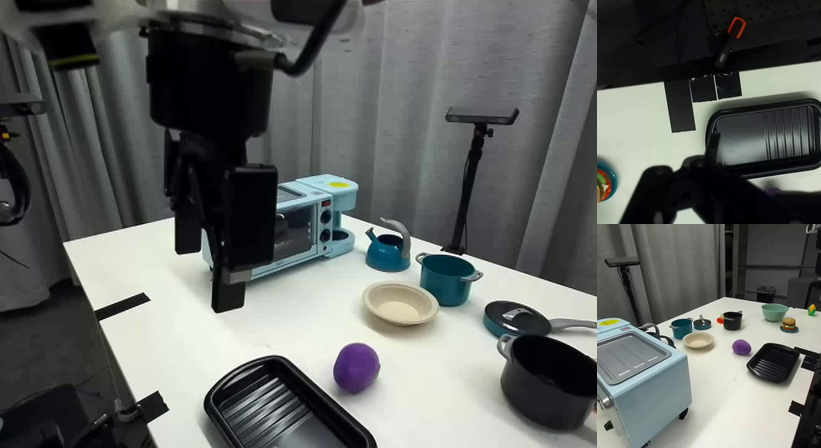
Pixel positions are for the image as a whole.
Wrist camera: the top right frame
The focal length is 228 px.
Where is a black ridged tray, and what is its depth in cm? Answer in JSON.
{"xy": [785, 133], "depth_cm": 49.3}
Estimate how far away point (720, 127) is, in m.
0.481
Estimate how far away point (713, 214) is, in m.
0.101
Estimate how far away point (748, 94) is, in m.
0.481
